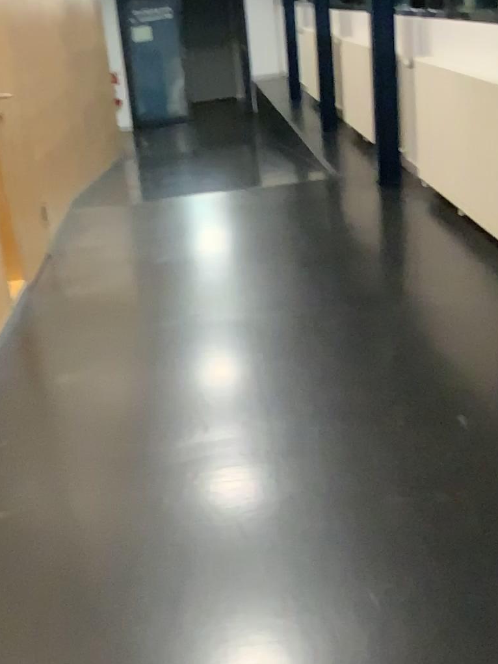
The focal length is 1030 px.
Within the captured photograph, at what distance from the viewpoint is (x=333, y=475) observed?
3195 millimetres

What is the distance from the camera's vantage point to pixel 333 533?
2848mm

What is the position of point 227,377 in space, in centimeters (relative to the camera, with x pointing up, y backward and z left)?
(-18, -412, 9)

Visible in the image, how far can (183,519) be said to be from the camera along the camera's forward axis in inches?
118

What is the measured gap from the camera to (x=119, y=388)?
4148 mm

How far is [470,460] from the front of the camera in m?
3.19

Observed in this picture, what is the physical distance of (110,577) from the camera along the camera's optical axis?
8.94ft

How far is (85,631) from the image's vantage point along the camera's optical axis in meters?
2.48

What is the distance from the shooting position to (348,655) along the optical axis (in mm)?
2298

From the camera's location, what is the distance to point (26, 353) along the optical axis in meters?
4.67
